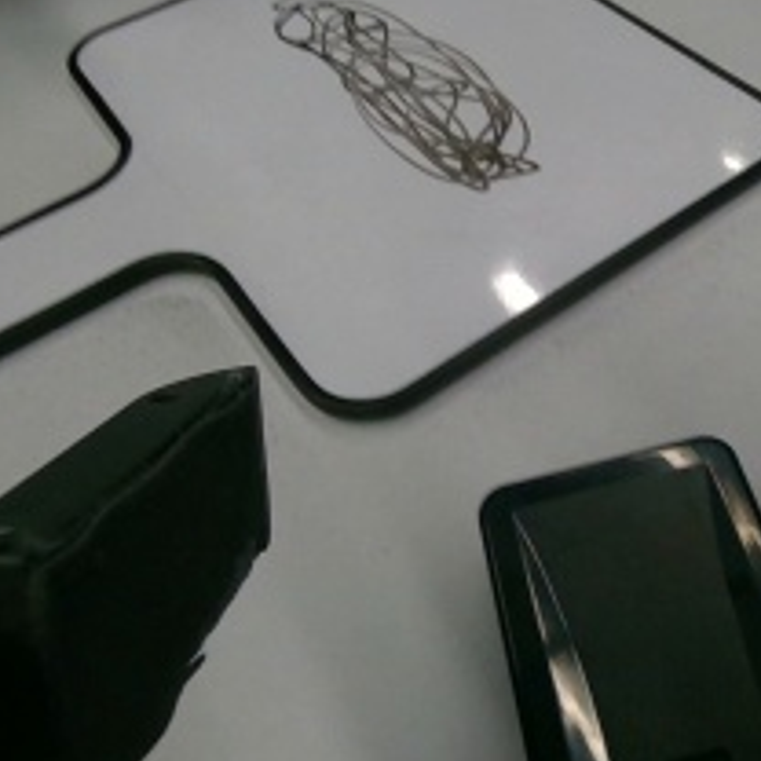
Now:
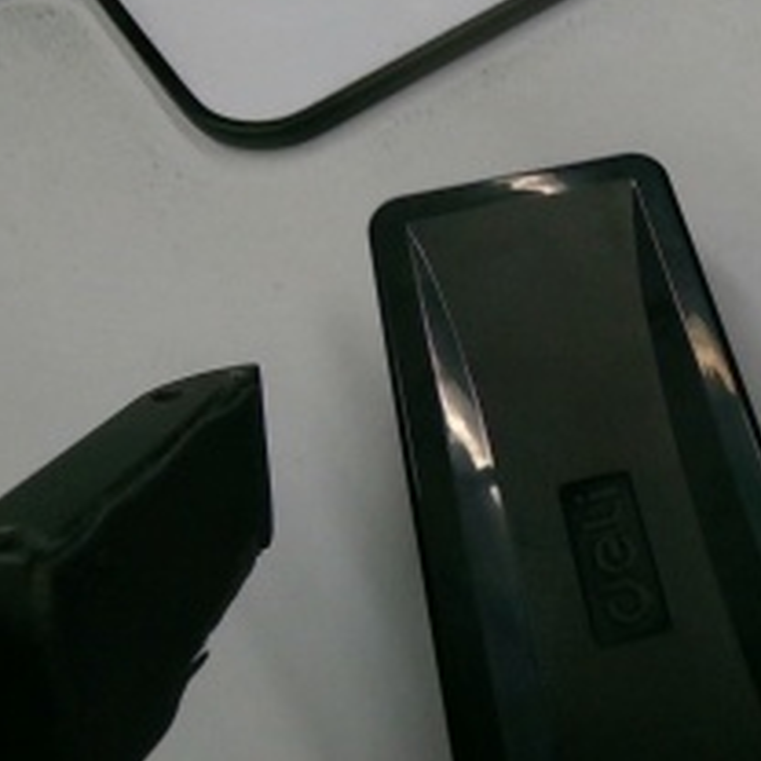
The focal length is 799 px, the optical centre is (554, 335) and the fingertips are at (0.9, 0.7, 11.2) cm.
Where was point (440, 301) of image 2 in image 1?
[547, 583]
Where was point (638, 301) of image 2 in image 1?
[722, 580]
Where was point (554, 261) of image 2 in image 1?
[643, 542]
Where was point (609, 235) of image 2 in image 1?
[689, 517]
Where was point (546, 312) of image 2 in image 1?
[641, 593]
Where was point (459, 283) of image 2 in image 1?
[561, 565]
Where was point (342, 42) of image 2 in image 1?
[434, 322]
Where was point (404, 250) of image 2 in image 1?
[512, 536]
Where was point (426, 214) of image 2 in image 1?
[528, 501]
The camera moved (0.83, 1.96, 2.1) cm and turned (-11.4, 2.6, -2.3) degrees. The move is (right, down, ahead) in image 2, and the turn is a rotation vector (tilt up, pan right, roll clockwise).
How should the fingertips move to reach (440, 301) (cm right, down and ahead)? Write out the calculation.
In image 1: (547, 583)
Lens distortion: small
With the camera's turn undone = (547, 583) rotated by (11.4, -2.6, 2.3) degrees = (505, 416)
Parallax in y = 416 - 301 = 115 px
Pixels from centre = 416 - 335 = 81 px
Depth = (focal length * move down - pixels from centre * move ahead) / parallax = (799 * 1.96 - 81 * 2.1) / 115 = (1566.04 - 170.1) / 115 = 1395.94 / 115 = 12.1 cm
Right of the camera = (x - centre x) * depth / focal length = (440 - 554) * 12.1 / 799 = -1.7 cm
Down from the camera = (y - centre y) * depth / focal length = (301 - 335) * 12.1 / 799 = -0.5 cm
From the fingertips = (right, down, depth) - fingertips = (-1.7, -0.5, 12.1) - (0.9, 0.7, 11.2) = (-2.6, -1.2, 0.9) cm
Between the fingers? maybe
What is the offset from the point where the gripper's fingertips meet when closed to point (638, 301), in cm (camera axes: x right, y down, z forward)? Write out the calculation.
In image 1: (722, 580)
Lens distortion: small
With the camera's turn undone = (722, 580) rotated by (11.4, -2.6, 2.3) degrees = (672, 418)
Parallax in y = 418 - 301 = 117 px
Pixels from centre = 418 - 335 = 83 px
Depth = (focal length * move down - pixels from centre * move ahead) / parallax = (799 * 1.96 - 83 * 2.1) / 117 = (1566.04 - 174.3) / 117 = 1391.74 / 117 = 11.9 cm
Right of the camera = (x - centre x) * depth / focal length = (638 - 554) * 11.9 / 799 = 1.3 cm
Down from the camera = (y - centre y) * depth / focal length = (301 - 335) * 11.9 / 799 = -0.5 cm
From the fingertips = (right, down, depth) - fingertips = (1.3, -0.5, 11.9) - (0.9, 0.7, 11.2) = (0.4, -1.2, 0.7) cm
Between the fingers? maybe
